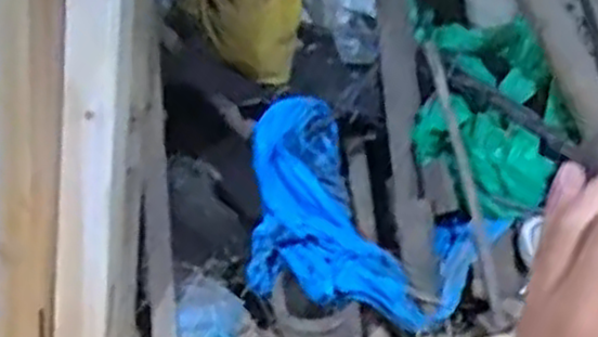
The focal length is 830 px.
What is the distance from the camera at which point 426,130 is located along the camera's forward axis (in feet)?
4.745

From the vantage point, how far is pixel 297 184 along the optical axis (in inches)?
58.18

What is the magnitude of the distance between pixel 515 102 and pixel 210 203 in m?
0.663

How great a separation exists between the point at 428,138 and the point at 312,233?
0.258 metres

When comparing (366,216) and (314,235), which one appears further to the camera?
(366,216)

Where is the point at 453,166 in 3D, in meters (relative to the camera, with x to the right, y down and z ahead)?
(0.263, -0.004, 1.435)

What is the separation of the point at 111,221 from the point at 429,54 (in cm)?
62.6

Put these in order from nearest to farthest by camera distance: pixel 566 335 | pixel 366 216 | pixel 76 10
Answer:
pixel 566 335 → pixel 76 10 → pixel 366 216

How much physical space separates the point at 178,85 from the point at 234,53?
0.158 metres

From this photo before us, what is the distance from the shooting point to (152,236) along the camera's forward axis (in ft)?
4.832

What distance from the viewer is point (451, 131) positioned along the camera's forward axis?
4.667 feet

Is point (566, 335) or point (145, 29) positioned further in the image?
point (145, 29)

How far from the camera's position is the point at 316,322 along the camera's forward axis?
1408 millimetres

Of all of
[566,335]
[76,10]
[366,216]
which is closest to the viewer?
[566,335]

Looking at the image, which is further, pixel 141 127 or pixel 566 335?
pixel 141 127

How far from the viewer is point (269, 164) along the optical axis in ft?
4.873

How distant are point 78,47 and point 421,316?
2.327ft

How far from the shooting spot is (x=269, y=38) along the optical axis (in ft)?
5.333

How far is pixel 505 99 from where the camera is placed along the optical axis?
4.970 ft

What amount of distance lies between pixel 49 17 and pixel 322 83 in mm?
517

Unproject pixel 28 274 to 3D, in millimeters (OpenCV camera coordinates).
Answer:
(-482, 189, 1459)

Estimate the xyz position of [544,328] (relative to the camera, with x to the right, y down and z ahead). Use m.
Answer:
(0.108, 0.071, 0.373)

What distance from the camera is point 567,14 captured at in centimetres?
148.5
